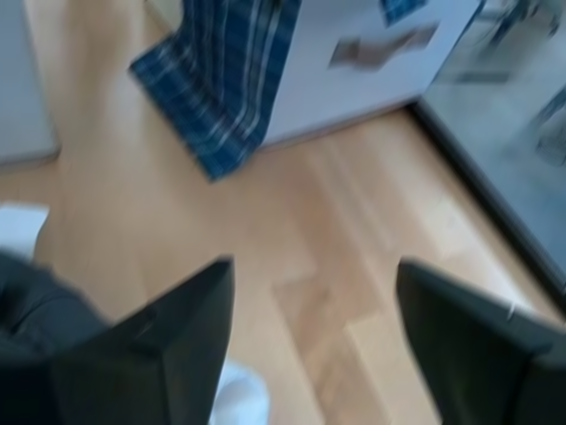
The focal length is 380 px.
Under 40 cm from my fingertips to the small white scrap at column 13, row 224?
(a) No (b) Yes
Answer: b
